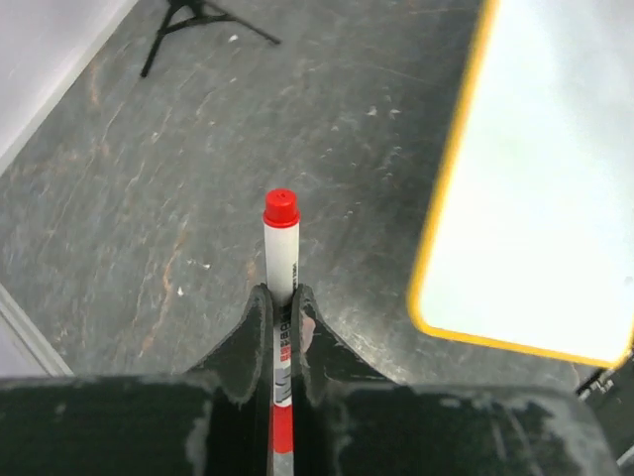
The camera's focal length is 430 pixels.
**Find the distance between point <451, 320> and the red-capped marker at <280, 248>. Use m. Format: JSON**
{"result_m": 0.21}

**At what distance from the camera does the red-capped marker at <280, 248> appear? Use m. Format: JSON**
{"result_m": 0.12}

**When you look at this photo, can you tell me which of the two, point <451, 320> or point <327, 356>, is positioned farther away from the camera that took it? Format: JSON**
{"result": "point <451, 320>"}

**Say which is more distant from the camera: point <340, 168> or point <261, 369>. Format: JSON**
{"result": "point <340, 168>"}

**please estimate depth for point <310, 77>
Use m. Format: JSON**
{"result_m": 0.51}

